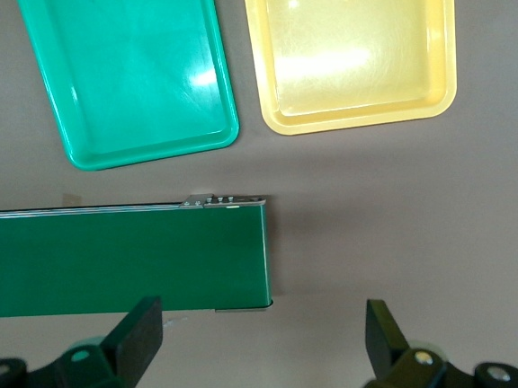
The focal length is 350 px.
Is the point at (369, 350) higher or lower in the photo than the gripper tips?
lower
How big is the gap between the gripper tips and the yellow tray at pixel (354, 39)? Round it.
0.42 metres
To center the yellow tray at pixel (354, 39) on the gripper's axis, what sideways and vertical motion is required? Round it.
right: 0.10 metres, up: 0.22 metres
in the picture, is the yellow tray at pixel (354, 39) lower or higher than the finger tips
higher
